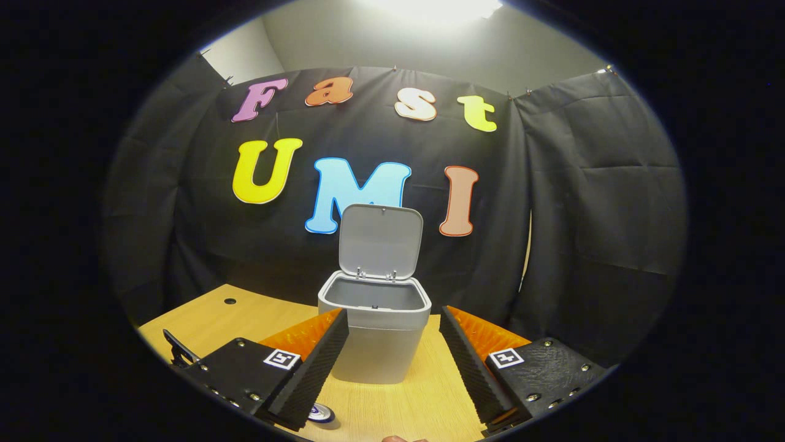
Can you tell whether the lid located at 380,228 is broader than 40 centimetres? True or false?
False
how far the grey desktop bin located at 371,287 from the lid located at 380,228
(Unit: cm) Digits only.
16.8
